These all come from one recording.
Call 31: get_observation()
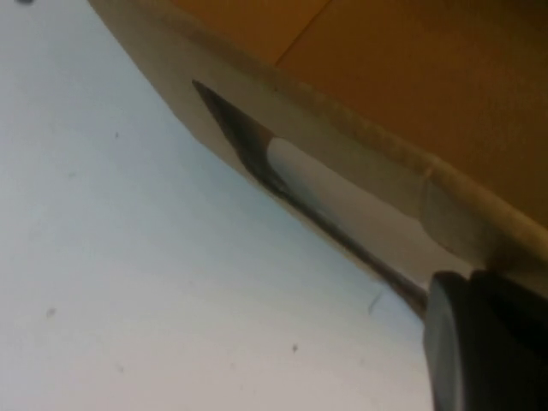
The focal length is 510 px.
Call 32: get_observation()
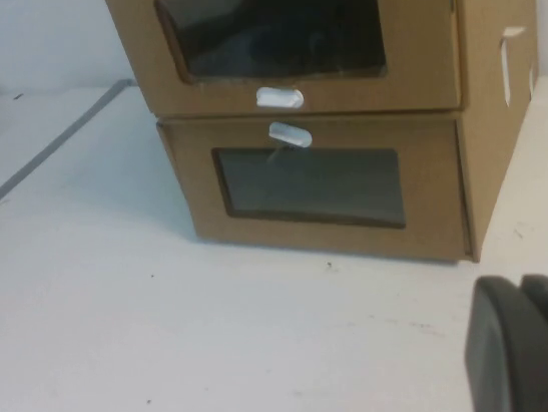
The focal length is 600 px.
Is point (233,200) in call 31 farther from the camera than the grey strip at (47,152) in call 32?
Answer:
No
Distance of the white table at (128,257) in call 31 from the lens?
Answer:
About 16.7 inches
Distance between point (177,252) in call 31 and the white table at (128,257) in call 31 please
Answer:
About 1.6 inches
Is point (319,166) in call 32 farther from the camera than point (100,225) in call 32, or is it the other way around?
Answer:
Point (100,225) in call 32
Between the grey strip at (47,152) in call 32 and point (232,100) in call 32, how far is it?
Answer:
About 24.2 inches
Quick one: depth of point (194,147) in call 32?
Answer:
About 22.2 inches
